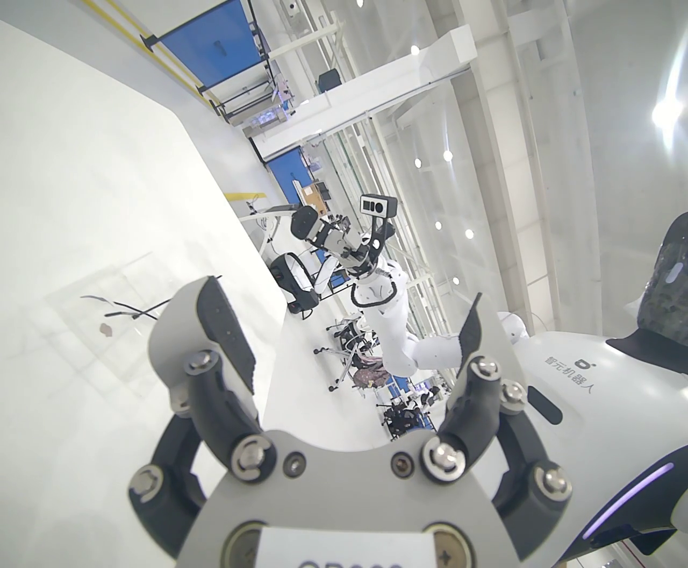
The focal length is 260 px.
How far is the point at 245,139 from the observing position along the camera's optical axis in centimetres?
481.3

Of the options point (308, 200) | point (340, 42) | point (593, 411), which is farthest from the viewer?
point (340, 42)

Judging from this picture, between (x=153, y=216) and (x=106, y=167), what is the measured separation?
81 mm

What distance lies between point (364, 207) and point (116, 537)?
48.0cm

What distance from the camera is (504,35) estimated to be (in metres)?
3.124

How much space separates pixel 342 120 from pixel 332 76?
0.886 m

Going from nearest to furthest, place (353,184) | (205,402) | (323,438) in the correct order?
(205,402), (323,438), (353,184)

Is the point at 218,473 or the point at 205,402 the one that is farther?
the point at 218,473

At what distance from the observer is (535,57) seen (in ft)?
9.348

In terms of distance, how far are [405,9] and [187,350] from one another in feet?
18.823

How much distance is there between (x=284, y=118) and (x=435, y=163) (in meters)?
3.079

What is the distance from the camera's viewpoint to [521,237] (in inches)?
171.84

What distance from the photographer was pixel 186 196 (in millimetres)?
499

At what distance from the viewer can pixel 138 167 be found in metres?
0.385

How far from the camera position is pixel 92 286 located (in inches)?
9.17

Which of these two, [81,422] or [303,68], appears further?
[303,68]

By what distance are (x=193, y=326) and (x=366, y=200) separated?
0.422 m

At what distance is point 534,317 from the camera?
192.67 inches

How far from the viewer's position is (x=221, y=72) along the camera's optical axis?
125.42 inches

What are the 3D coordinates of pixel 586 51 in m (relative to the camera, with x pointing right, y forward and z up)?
(2.329, 2.174, 2.286)

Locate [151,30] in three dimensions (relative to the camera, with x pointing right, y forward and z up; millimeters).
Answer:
(-1870, 2173, 2386)

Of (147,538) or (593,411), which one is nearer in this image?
(147,538)

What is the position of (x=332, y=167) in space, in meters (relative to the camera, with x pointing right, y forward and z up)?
(-0.371, 5.843, 2.665)
